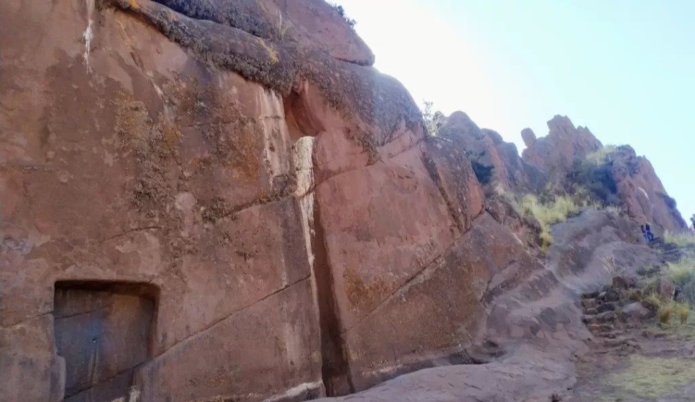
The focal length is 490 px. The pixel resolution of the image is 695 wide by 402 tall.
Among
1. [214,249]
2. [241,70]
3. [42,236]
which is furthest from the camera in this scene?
[241,70]

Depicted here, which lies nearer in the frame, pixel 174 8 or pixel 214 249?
pixel 214 249

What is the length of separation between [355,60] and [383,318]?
14.5 feet

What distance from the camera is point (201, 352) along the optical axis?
4.56 m

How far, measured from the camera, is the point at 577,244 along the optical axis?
12445 mm

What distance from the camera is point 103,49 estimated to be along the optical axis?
15.9 feet

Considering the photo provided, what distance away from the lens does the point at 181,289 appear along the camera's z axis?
4660 millimetres

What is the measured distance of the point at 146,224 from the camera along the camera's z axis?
15.2 feet

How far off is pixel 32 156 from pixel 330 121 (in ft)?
12.9

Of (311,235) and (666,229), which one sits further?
(666,229)

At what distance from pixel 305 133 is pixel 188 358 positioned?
3593 mm

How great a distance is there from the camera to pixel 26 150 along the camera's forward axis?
159 inches

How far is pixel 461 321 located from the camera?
7230 millimetres

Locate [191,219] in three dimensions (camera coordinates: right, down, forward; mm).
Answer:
(-1569, 191, 4961)

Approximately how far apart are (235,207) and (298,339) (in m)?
1.59

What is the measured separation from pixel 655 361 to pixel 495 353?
7.71 ft

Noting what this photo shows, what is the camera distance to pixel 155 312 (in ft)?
14.7

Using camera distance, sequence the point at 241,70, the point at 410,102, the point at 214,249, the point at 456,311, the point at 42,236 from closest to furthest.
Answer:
the point at 42,236, the point at 214,249, the point at 241,70, the point at 456,311, the point at 410,102

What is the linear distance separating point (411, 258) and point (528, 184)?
15.4m

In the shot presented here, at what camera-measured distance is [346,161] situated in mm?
6984

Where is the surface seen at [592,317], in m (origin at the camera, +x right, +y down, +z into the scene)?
(4.50, 2.15, 9.10)

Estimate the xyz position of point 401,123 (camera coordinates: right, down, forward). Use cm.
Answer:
(91, -132, 834)

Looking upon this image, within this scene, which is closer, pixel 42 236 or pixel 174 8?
pixel 42 236
